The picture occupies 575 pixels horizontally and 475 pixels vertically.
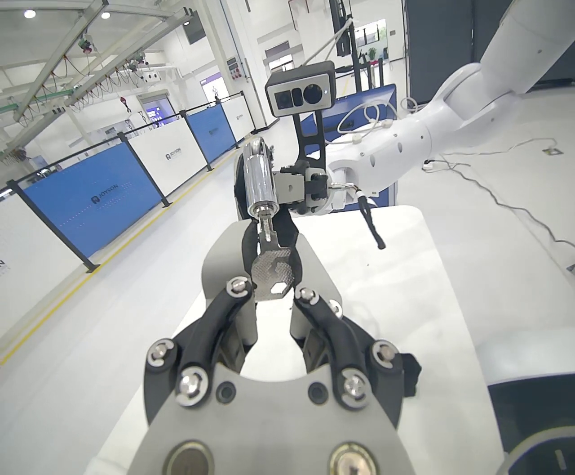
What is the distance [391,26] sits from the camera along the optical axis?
174.20 inches

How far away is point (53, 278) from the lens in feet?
6.77

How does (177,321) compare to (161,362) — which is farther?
(177,321)

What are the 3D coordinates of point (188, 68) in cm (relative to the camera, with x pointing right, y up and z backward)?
(-220.2, 438.6, -523.8)

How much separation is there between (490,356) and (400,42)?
660.0 cm

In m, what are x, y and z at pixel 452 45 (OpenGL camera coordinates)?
(2.179, 2.397, -2.356)

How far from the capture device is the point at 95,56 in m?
4.10

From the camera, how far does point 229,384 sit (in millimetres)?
61

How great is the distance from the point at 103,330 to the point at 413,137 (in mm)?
2137

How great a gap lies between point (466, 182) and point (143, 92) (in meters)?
6.43

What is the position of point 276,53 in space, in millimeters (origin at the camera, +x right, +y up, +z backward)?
(32, 5137, -5668)

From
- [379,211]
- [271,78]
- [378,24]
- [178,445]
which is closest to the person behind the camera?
[178,445]

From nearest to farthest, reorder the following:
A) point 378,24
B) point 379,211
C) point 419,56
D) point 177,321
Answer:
point 379,211
point 177,321
point 419,56
point 378,24

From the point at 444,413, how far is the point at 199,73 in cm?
700.9

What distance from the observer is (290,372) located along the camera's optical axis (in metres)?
0.37

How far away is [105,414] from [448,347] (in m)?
1.59

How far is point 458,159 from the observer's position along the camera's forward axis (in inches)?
71.61

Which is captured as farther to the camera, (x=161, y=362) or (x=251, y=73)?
(x=251, y=73)

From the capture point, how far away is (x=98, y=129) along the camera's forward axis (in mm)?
4557

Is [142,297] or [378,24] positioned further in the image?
[378,24]

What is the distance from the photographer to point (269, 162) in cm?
14.6

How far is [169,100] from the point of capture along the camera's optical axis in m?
5.31

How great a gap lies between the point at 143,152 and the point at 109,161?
573 mm
